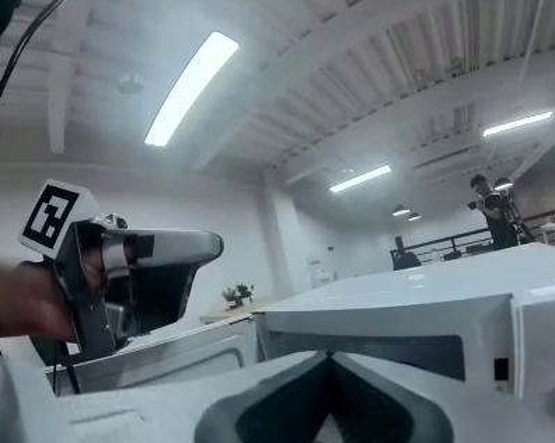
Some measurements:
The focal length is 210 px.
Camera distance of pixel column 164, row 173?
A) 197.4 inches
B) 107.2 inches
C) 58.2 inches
B
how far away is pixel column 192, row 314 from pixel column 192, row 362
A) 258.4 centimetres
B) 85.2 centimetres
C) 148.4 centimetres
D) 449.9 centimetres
A
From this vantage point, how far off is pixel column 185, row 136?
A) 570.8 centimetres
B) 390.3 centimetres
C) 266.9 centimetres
C
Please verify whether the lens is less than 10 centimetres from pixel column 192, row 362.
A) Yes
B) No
B
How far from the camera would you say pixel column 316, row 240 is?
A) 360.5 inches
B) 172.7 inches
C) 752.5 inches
B
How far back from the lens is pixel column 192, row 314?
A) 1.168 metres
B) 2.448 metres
B
